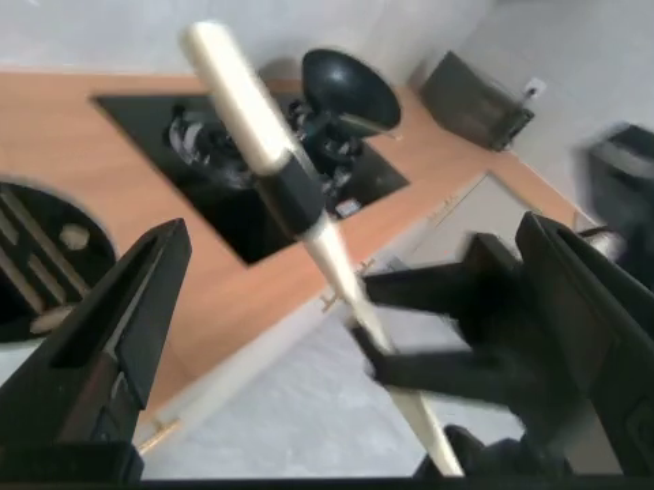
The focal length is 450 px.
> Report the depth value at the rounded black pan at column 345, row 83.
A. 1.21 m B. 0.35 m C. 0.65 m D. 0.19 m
A
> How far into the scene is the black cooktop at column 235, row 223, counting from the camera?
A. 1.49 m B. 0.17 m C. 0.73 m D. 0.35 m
C
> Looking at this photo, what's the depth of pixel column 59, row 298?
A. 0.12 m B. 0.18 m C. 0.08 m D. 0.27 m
D
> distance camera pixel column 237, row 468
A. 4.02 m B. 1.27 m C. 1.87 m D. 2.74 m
B
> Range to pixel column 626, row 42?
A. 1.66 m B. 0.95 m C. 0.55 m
A
